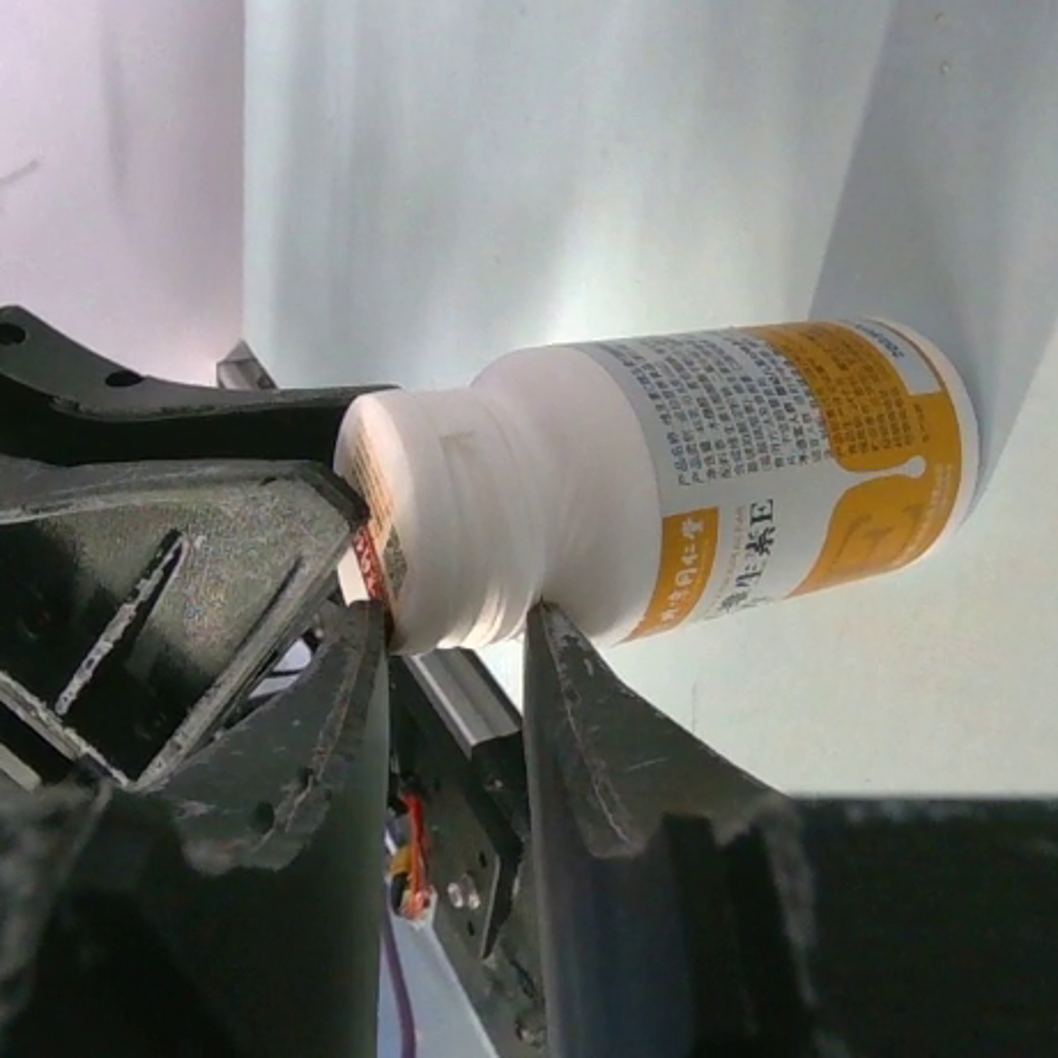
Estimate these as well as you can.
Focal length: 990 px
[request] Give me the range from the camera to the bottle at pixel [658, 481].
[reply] Its depth is about 14.6 cm.
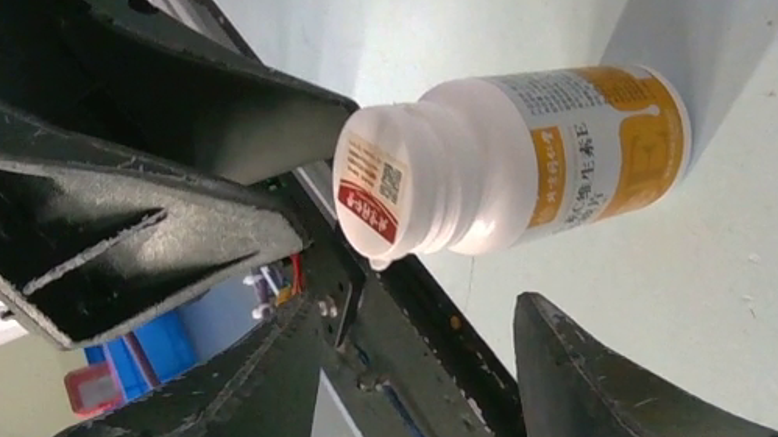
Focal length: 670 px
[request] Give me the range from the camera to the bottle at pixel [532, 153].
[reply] Its depth is about 17.4 cm.
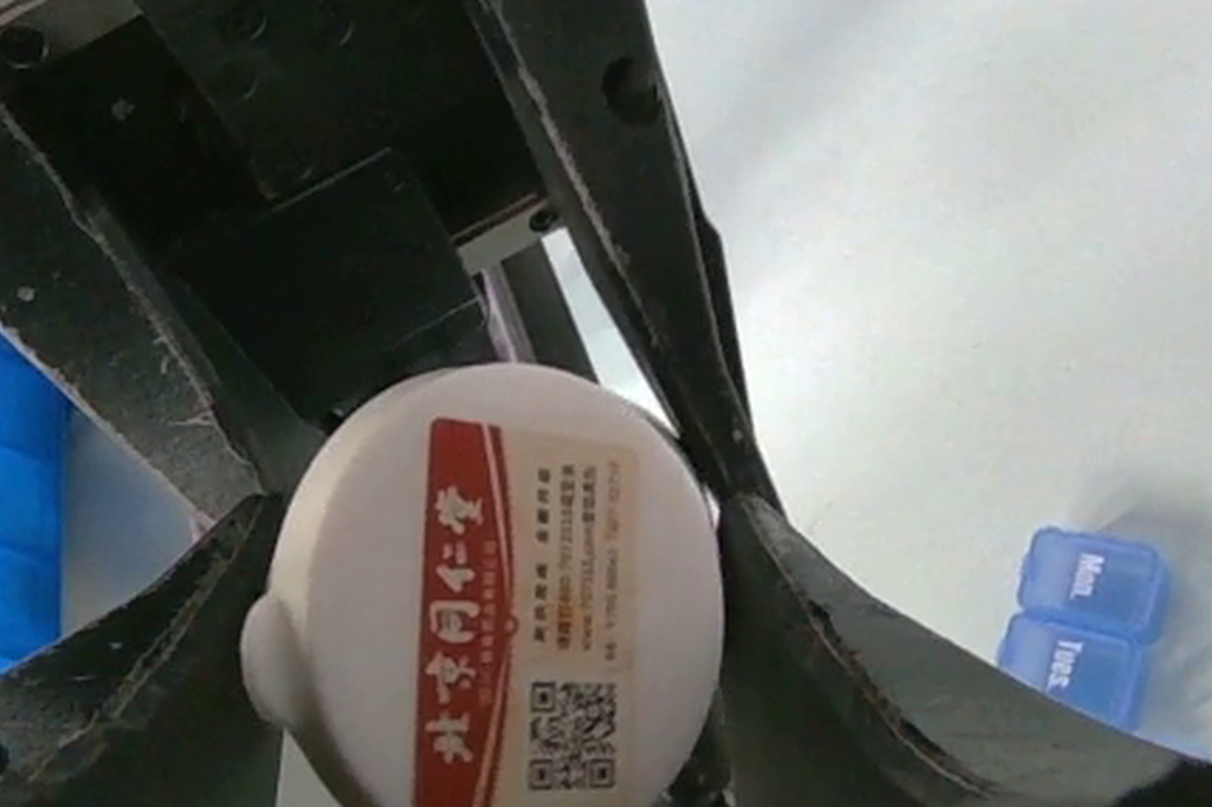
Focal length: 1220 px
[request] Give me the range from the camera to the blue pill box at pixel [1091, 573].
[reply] Its depth is about 37.8 cm.
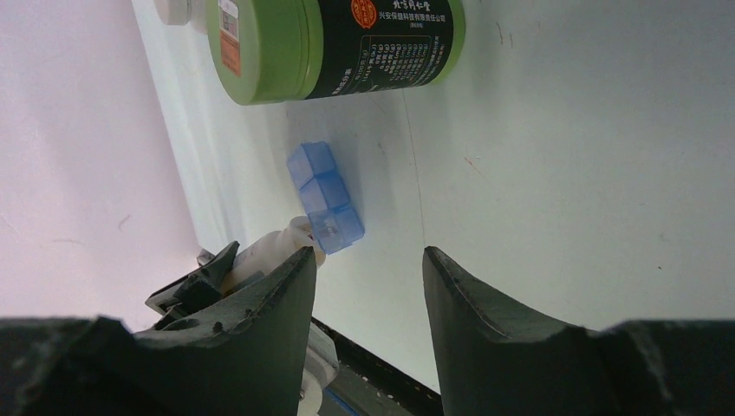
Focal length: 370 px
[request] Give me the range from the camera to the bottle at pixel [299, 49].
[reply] Its depth is about 12.9 cm.
